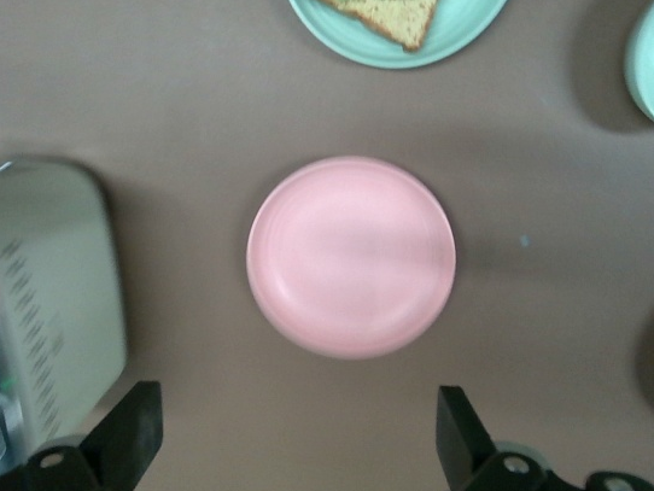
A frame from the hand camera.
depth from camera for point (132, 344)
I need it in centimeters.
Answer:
~51.9 centimetres
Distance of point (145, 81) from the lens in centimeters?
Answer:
~43.1 centimetres
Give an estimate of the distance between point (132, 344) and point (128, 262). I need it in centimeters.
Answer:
~9.7 centimetres
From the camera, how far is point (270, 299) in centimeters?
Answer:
~47.4 centimetres
